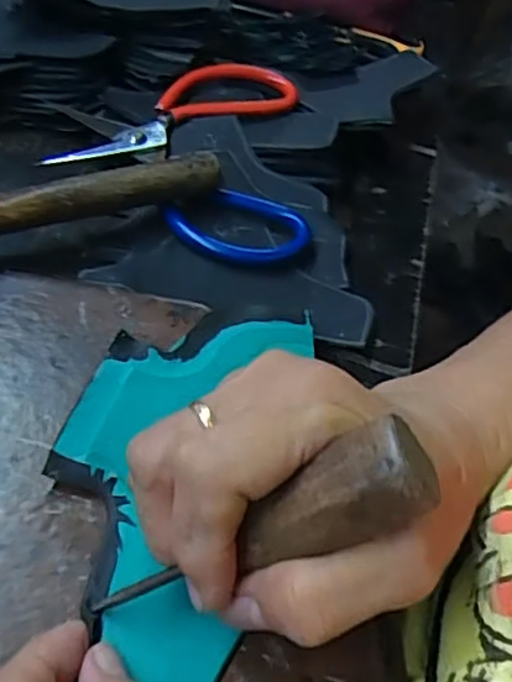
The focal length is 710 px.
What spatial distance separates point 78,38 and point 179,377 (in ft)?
0.92

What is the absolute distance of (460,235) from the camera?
1.68 meters

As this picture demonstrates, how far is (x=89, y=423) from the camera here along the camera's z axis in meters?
0.27

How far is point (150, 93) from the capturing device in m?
0.44

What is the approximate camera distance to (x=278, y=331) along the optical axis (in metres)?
0.32

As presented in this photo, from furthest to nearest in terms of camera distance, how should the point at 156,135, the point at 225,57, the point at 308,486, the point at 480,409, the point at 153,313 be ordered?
1. the point at 225,57
2. the point at 156,135
3. the point at 153,313
4. the point at 480,409
5. the point at 308,486

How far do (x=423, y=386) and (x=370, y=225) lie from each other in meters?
0.18

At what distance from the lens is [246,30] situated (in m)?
0.52

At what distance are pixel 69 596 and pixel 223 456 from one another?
88 millimetres

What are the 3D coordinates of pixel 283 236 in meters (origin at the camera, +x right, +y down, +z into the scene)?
(0.016, -0.061, 0.403)

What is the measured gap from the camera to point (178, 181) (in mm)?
371

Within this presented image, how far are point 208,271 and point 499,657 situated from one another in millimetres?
213

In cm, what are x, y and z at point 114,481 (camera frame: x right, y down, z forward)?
(-5.2, 5.0, 26.2)

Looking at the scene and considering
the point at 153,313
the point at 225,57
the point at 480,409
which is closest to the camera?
the point at 480,409

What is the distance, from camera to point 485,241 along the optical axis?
1.70 meters

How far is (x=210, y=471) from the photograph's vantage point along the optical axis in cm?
18.8

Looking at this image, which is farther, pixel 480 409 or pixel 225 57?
pixel 225 57

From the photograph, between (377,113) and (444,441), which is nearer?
(444,441)

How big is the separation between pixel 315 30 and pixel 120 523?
1.548 ft

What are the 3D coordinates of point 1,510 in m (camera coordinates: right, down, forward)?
(-0.090, 0.059, 0.252)

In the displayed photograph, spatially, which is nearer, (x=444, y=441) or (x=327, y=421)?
(x=327, y=421)

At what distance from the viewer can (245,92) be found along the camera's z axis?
47.1cm

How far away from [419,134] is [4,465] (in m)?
0.39
